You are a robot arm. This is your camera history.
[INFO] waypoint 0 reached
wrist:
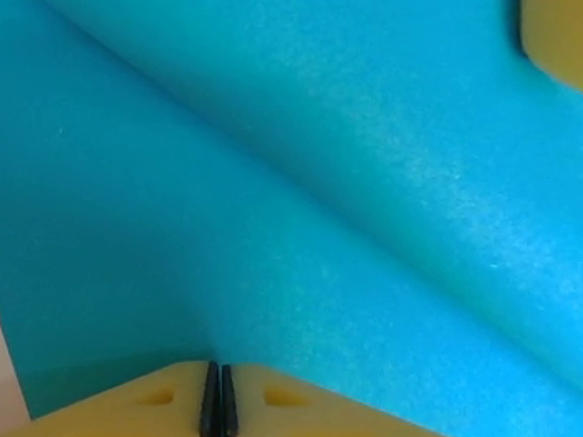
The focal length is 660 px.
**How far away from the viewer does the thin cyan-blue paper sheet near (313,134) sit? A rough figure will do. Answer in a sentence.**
Its depth is about 86 millimeters.

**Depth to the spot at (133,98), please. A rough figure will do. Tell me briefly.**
88 millimeters from the camera.

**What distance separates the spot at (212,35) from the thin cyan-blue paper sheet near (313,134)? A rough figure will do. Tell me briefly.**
Close to 19 millimeters.

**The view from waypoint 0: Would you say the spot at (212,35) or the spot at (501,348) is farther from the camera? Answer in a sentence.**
It's the spot at (501,348).

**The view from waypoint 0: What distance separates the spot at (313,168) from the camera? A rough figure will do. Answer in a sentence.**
I'd say 90 millimeters.

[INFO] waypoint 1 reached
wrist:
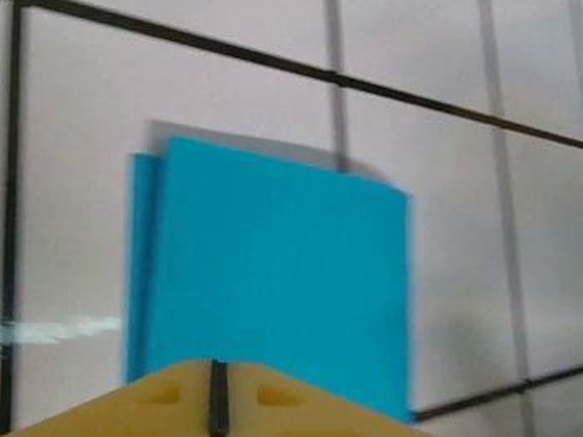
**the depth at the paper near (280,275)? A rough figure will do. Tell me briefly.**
Close to 169 millimeters.

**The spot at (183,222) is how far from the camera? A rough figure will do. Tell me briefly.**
147 millimeters from the camera.

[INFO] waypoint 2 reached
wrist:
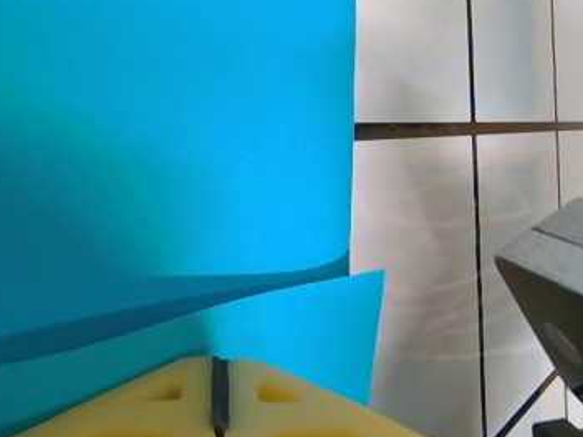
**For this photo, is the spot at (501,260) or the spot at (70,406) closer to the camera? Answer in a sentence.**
The spot at (70,406) is in front.

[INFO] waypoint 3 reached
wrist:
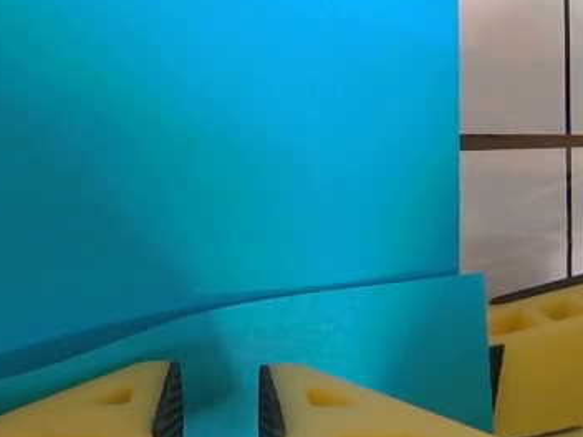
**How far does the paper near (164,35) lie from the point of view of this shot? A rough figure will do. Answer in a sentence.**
It's 95 millimeters away.

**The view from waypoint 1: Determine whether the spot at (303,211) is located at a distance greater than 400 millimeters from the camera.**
No.

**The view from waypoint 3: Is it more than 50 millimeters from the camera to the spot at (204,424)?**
Yes.

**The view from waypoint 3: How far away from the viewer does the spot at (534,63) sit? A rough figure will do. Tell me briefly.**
Roughly 191 millimeters.

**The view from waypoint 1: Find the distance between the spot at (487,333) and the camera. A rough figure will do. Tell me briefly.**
244 millimeters, roughly.

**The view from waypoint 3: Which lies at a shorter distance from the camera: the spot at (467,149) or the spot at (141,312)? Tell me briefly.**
Looks like the spot at (141,312).

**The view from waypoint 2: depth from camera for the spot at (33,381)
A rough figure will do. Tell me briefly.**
Close to 78 millimeters.

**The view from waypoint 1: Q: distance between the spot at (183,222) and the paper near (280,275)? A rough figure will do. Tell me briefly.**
About 33 millimeters apart.

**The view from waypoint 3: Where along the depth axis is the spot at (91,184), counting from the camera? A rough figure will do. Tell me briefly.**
Maybe 87 millimeters.

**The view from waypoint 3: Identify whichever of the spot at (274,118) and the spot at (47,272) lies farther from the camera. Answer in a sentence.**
The spot at (274,118) is further away.

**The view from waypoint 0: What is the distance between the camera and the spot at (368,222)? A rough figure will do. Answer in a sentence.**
Its depth is about 96 millimeters.

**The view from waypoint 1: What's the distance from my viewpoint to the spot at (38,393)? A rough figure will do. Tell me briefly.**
Roughly 120 millimeters.

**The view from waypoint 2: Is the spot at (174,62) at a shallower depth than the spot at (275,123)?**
Yes.

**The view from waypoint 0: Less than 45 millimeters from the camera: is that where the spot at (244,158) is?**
No.

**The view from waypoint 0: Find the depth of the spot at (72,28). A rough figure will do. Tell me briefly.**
84 millimeters or so.

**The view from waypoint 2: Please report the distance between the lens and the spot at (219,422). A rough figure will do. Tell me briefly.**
74 millimeters, roughly.

